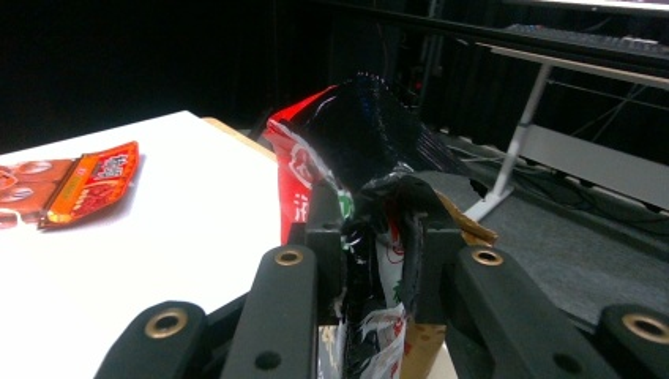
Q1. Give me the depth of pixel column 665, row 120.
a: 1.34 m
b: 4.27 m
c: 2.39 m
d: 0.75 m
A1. a

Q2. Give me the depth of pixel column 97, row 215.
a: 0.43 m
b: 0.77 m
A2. a

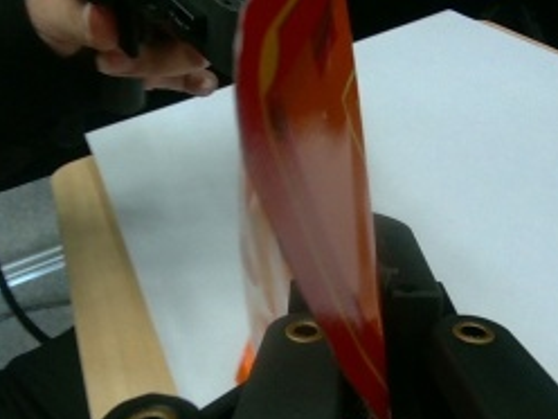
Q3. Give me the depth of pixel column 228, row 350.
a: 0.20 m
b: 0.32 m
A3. b

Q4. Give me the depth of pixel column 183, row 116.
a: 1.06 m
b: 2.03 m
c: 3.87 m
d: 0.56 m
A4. d

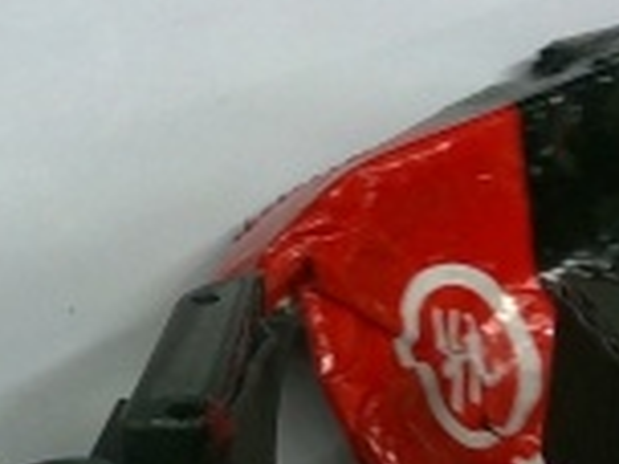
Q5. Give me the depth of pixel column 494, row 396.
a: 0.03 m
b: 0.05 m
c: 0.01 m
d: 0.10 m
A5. d

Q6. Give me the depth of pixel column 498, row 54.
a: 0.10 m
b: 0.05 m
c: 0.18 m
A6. c

